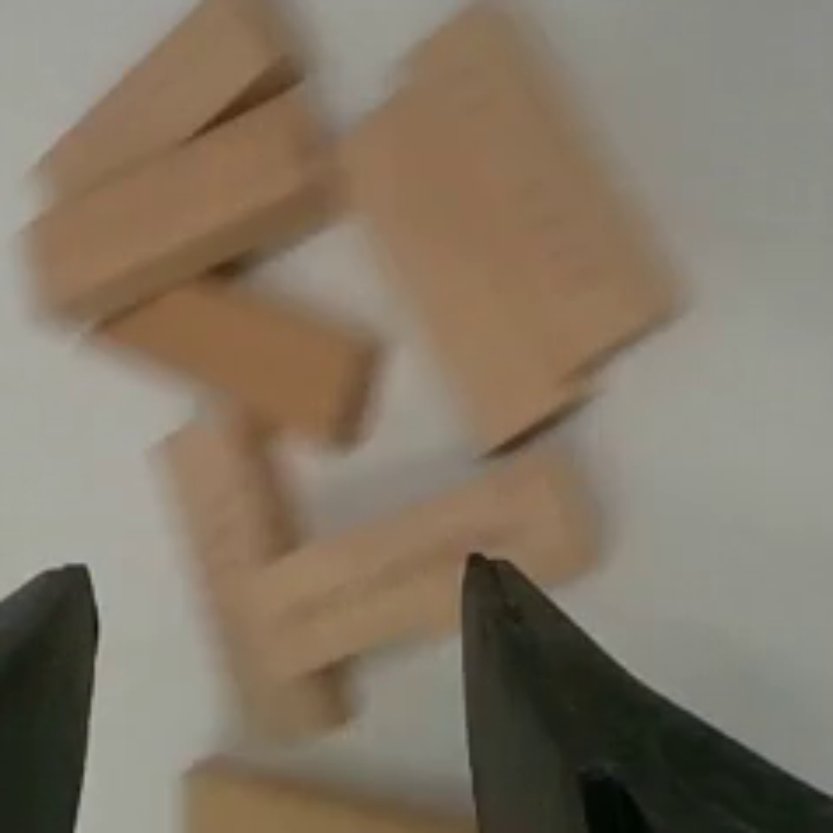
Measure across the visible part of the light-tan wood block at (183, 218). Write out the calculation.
Actual span ≈ 3.0 cm
Edges: (155, 159), (208, 270)
Span in pixels = √((208 - 155)² + (270 - 159)²) = 123 px
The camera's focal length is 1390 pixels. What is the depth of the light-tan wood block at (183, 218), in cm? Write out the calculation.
Depth = focal length × actual span / span in pixels = 1390 × 3.0 / 123 = 33.9 cm
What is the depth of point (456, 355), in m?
0.286
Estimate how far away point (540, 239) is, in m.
0.274
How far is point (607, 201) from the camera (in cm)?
26.6
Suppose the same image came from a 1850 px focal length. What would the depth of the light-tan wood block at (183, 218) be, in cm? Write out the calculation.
Depth = focal length × actual span / span in pixels = 1850 × 3.0 / 123 = 45.1 cm
